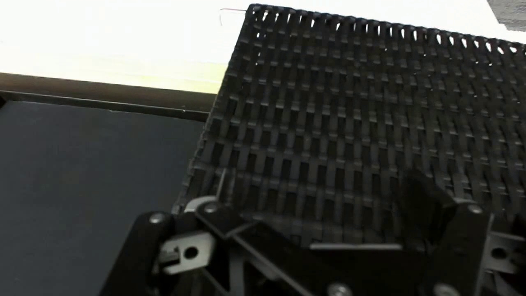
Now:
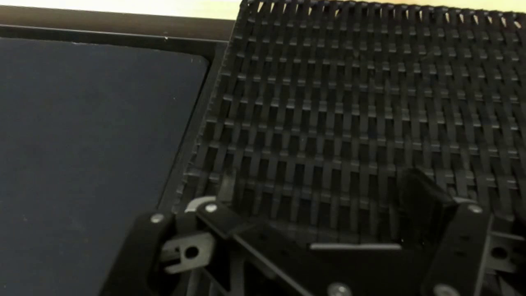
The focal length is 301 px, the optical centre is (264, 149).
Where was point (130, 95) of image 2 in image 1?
[158, 157]
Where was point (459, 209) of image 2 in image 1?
on the gripper
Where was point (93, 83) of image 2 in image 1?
[129, 146]
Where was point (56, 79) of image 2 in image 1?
[101, 143]
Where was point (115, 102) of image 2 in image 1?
[147, 163]
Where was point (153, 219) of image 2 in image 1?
on the gripper
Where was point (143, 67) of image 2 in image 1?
[166, 134]
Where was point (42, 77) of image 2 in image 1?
[90, 140]
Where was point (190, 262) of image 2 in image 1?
on the gripper
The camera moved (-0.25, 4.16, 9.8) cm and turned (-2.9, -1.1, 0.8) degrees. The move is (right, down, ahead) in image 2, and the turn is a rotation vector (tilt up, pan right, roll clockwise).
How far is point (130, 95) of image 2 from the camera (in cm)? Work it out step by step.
Match in image 1: (158, 157)
Lens distortion: small
Corrected for the turn = (158, 157) rotated by (2.9, 1.1, -0.8) degrees = (164, 143)
Shift in y = 143 − 95 = 48 px
Pixels from centre = 143 − 149 = -6 px
Depth = (focal length × move down − pixels from centre × move ahead) / shift = (301 × 4.16 − (-6) × 9.8) / 48 = (1252.16 − (-58.8)) / 48 = 1310.96 / 48 = 27.3 cm
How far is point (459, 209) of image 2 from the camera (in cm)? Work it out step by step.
Match in image 1: it moves with the camera, so can't triangulate
Estimated depth ≈ 11.6 cm
